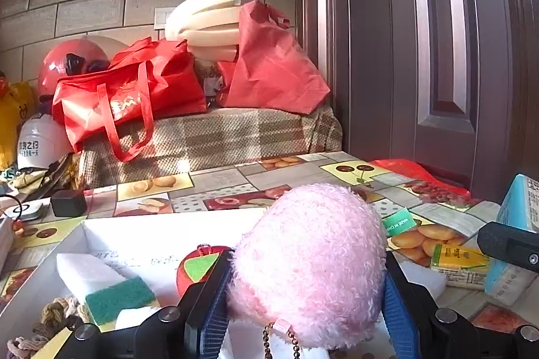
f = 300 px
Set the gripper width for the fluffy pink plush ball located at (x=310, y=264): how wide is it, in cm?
5.4 cm.
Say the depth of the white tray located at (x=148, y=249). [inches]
12.7 in.
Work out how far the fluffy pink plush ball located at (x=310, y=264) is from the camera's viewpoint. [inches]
3.7 in.
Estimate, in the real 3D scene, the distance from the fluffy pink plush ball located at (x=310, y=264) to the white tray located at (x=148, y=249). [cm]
30.1 cm.
